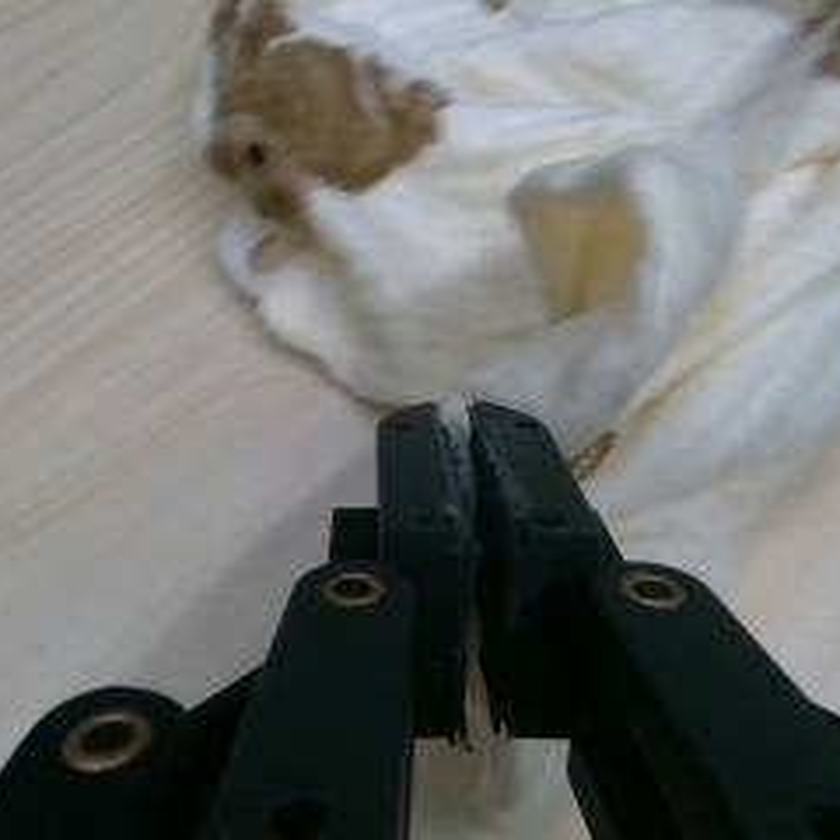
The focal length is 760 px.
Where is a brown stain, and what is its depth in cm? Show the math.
Position in the image: (323, 120)
Edge pixels: (214, 78), (389, 173)
Size in pixels = sqrt((389 - 214)**2 + (173 - 78)**2) = 199 px
Physical size ~ 4.8 cm
Depth = focal length * physical size / size in pixels = 760 * 4.8 / 199 = 18.3 cm
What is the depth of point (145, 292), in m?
0.179
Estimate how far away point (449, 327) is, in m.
0.162
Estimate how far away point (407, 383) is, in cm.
16.2
